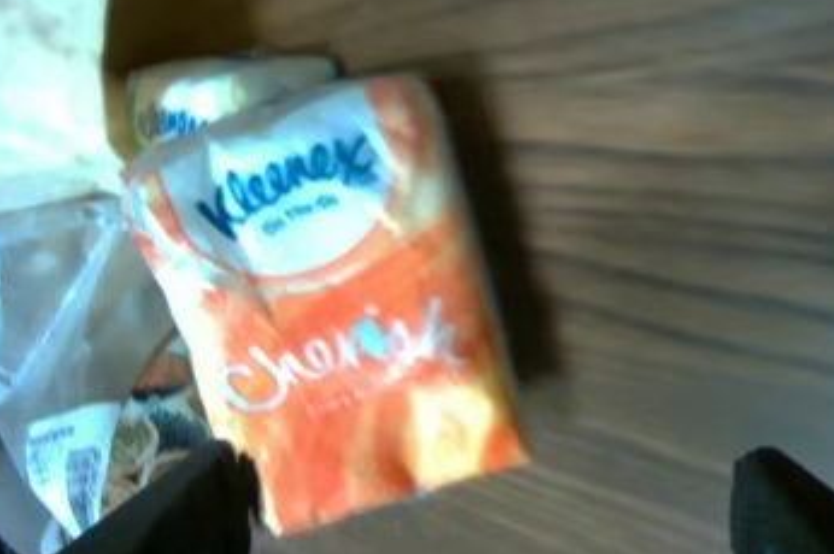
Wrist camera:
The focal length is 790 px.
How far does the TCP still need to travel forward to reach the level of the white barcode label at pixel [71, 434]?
Roughly 0.078 m.
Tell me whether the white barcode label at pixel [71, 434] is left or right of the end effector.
Left.
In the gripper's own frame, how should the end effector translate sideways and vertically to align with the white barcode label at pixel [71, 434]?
0.110 m to the left / 0.062 m down.
